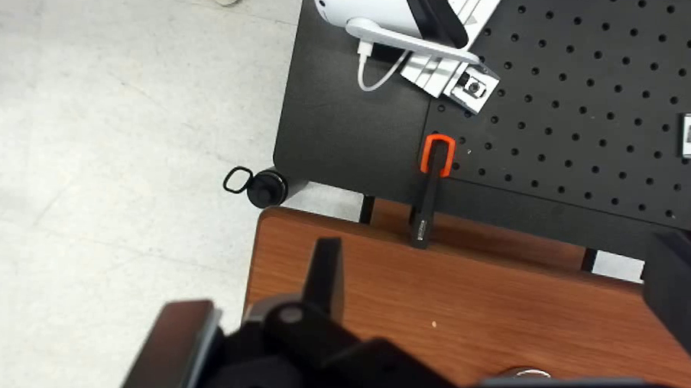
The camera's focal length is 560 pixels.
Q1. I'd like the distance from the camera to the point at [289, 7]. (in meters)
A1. 1.248 m

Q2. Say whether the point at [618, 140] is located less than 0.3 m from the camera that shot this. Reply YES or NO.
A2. NO

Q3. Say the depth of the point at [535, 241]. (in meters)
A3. 0.576 m

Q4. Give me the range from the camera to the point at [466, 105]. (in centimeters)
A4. 50.9 cm

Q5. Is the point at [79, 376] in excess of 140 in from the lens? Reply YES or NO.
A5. NO

